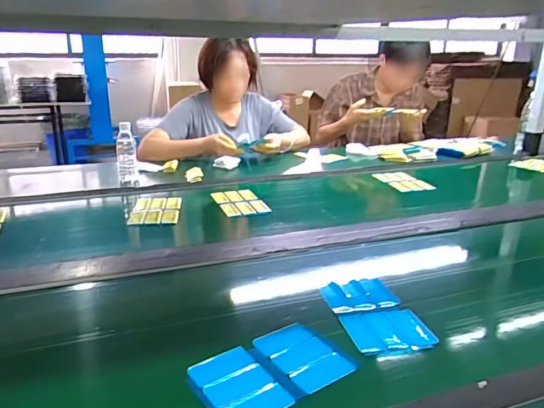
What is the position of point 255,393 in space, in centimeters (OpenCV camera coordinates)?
(-2.0, 22.5, 51.9)

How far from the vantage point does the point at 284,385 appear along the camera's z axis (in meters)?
0.532

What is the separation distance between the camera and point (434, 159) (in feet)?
5.769

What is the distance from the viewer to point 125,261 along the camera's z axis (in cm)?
84.1

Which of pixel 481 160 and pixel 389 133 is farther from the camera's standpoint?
pixel 389 133

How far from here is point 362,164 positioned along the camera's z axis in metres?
1.807

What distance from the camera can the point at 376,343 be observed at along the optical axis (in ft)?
2.071

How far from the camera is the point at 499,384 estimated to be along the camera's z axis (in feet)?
1.835

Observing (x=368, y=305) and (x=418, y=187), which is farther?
(x=418, y=187)

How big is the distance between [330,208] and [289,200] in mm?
543

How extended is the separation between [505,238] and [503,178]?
26.4 centimetres

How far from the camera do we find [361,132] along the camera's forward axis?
220.4cm

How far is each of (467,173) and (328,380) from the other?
1.379 metres

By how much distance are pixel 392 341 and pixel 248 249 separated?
0.359 meters

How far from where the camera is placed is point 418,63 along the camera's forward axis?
1.886 m

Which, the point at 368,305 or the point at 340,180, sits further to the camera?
the point at 340,180

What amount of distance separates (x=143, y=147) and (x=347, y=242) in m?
1.036

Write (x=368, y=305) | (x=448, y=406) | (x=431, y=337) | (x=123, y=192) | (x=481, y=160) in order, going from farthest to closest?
1. (x=481, y=160)
2. (x=123, y=192)
3. (x=368, y=305)
4. (x=431, y=337)
5. (x=448, y=406)

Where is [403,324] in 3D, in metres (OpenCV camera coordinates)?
(0.198, 0.181, 0.675)

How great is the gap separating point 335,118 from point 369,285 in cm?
150.7

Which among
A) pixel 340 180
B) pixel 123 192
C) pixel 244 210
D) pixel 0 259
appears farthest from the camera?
pixel 340 180

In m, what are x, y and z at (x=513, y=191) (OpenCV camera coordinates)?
(0.993, -0.052, 1.876)

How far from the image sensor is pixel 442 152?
179.0 centimetres
